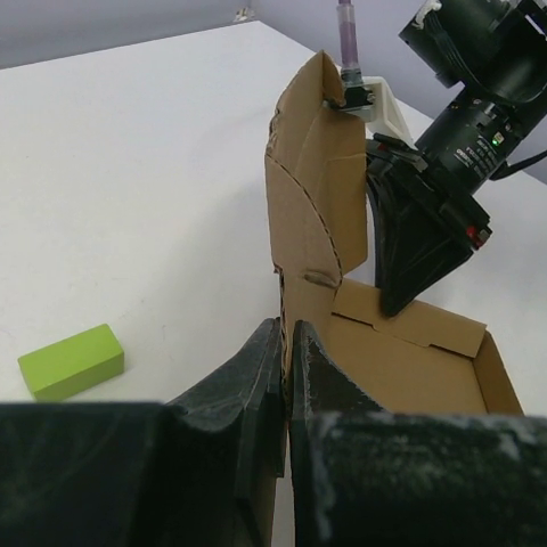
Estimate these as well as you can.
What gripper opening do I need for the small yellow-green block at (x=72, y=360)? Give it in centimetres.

Something like 3.1 centimetres.

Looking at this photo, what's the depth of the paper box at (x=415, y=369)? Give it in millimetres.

Roughly 337 millimetres.

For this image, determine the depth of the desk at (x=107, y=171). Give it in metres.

The desk at (x=107, y=171) sits about 0.397 metres away.

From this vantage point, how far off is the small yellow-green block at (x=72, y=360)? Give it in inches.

The depth is 9.8 inches.

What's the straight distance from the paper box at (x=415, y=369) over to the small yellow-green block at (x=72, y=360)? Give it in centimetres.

I get 23.2 centimetres.

